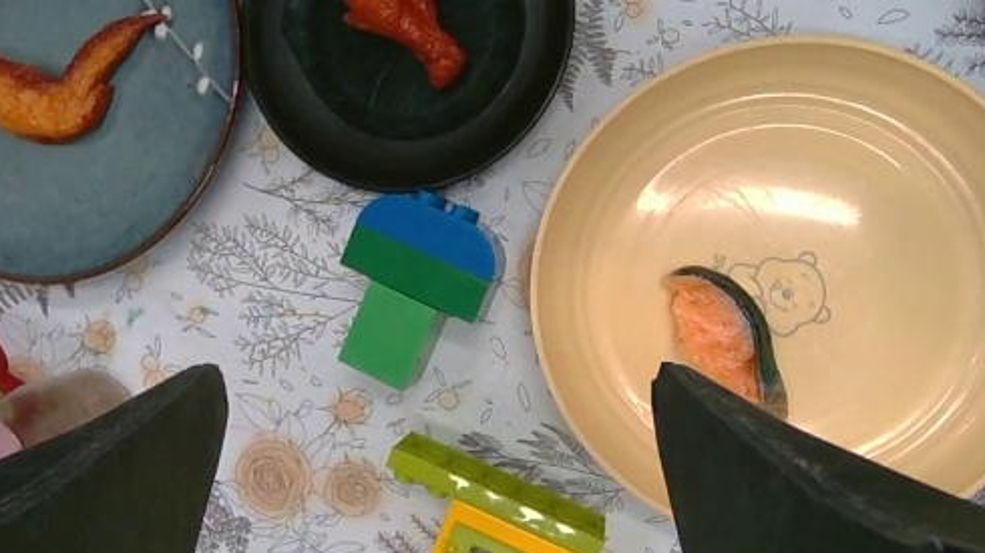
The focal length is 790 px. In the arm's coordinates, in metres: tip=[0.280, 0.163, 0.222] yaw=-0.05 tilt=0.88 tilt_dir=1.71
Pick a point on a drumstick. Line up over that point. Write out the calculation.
Drumstick: pixel (403, 1)
Where the gripper would land: (545, 324)
Error right in the picture: about -0.060 m
Error up in the picture: about 0.136 m
Picture right, in the arm's axes = (cos(yaw), sin(yaw)) = (cos(-0.05), sin(-0.05)) = (0.999, -0.050)
Picture up, in the arm's axes = (-sin(yaw), cos(yaw)) = (0.050, 0.999)
Move = error right * picture right + error up * picture up = -0.060 * (0.999, -0.050) + 0.136 * (0.050, 0.999) = (-0.053, 0.139) m
Target = tip + move = (0.280, 0.163) + (-0.053, 0.139) = (0.227, 0.302) m
Length of the move = sqrt((-0.053)^2 + 0.139^2) = 0.149 m
Lined up already (within 0.02 m)? 0.149 >= 0.02, so no
